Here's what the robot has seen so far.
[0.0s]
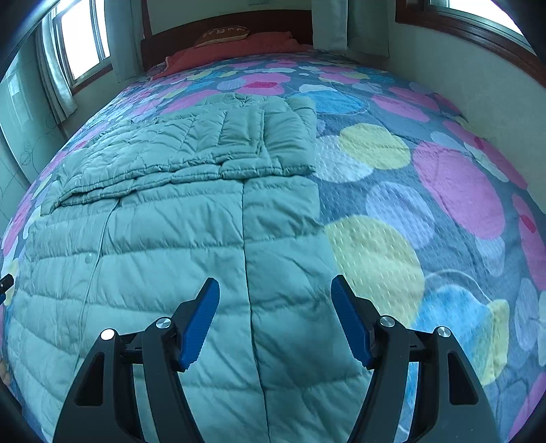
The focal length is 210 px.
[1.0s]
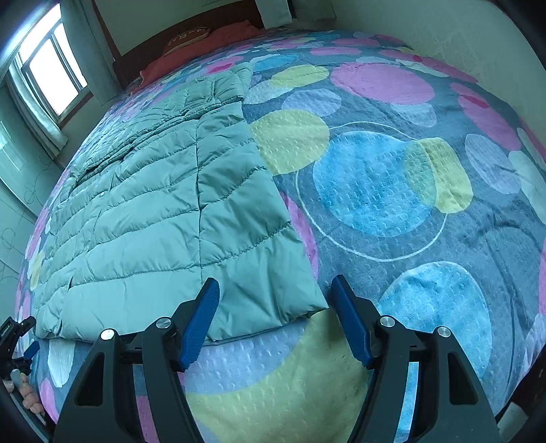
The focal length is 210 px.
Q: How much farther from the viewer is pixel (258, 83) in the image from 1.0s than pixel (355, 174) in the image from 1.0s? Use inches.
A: 5.8 inches
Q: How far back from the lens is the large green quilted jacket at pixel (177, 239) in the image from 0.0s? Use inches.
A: 5.9 inches
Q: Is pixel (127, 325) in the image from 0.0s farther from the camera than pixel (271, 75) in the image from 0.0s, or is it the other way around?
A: Pixel (271, 75) in the image from 0.0s
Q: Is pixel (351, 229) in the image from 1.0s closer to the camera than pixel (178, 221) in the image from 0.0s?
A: Yes
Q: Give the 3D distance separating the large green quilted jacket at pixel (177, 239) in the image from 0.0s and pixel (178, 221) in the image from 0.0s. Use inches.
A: 0.7 inches
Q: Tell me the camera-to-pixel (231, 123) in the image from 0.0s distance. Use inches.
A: 9.5 inches
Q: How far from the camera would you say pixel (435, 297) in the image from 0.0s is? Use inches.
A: 5.0 inches
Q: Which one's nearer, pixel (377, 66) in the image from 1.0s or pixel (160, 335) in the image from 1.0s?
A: Pixel (160, 335) in the image from 1.0s
